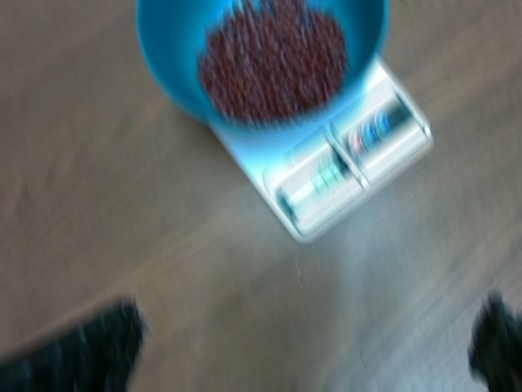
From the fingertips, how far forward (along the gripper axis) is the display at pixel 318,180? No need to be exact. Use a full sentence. Depth-wise, along the approach, the display at pixel 318,180 lies in front of the fingers by 8 in.
